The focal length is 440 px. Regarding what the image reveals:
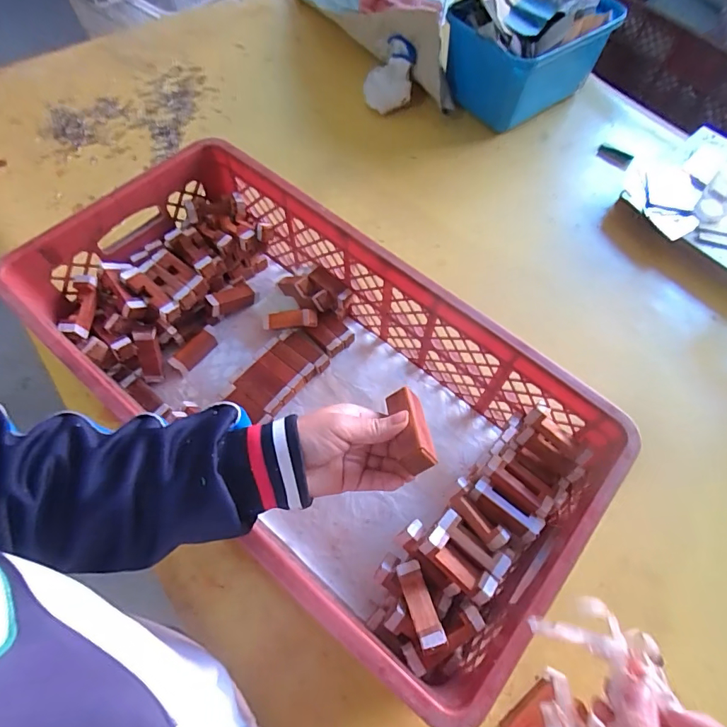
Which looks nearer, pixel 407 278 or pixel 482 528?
pixel 482 528

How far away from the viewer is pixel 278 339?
634 millimetres

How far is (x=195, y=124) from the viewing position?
887 mm

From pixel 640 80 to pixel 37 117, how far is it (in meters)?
1.441

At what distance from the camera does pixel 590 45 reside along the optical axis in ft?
2.649

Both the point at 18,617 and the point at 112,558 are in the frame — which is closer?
the point at 18,617

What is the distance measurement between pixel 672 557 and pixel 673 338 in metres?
0.348

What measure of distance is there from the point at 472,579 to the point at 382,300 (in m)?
0.343

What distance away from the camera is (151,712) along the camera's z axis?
0.194 metres

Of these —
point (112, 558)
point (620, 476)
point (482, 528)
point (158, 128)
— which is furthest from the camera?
point (158, 128)

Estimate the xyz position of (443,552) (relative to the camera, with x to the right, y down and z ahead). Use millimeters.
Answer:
(80, 186, 421)

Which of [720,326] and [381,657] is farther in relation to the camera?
[720,326]

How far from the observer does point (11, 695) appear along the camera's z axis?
164 millimetres

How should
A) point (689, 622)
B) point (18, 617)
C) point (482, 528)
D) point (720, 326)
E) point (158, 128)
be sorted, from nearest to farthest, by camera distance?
1. point (18, 617)
2. point (482, 528)
3. point (689, 622)
4. point (720, 326)
5. point (158, 128)

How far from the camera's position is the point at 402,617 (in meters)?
0.418

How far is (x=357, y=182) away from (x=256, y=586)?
68.4 cm

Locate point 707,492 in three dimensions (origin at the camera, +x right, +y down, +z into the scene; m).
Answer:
(0.472, 0.177, 0.570)

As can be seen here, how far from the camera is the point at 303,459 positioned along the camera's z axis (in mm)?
311

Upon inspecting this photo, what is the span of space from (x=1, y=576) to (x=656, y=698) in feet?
1.059

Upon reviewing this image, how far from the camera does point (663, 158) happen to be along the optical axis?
80.3cm

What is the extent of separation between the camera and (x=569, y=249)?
2.429ft

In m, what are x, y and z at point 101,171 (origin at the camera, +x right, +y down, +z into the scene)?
(-0.462, -0.339, 0.821)

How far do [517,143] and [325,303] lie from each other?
57.3 centimetres
